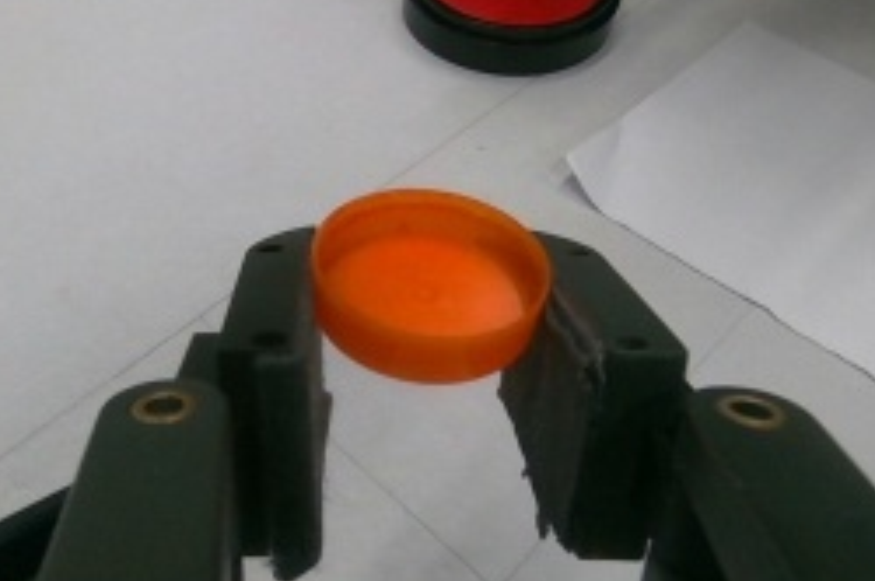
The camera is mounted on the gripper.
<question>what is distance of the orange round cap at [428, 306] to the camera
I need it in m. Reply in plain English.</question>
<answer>Measured from the camera, the orange round cap at [428, 306] is 0.104 meters away.</answer>
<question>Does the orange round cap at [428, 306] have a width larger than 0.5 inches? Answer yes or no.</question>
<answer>yes</answer>
